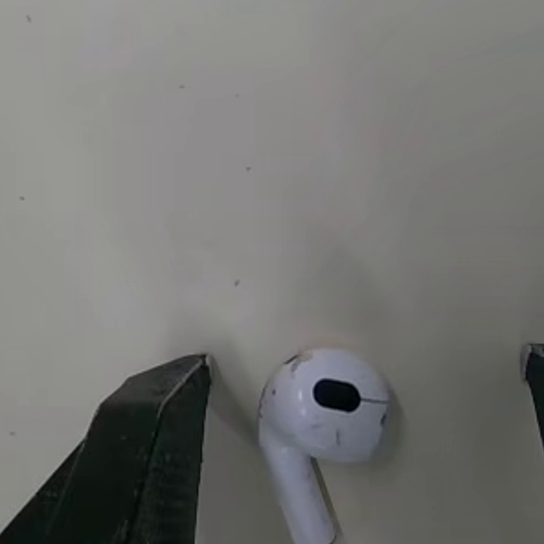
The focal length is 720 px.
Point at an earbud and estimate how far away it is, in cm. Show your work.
Pixel: (324, 401)
Edge pixels: (280, 504), (351, 352)
Apparent size = sqrt((351 - 280)**2 + (504 - 352)**2) = 168 px
Real size ~ 2.4 cm
Distance = focal length * real size / apparent size = 720 * 2.4 / 168 = 10.3 cm
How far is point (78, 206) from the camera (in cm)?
9.9
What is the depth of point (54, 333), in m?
0.101
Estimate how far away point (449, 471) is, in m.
0.103
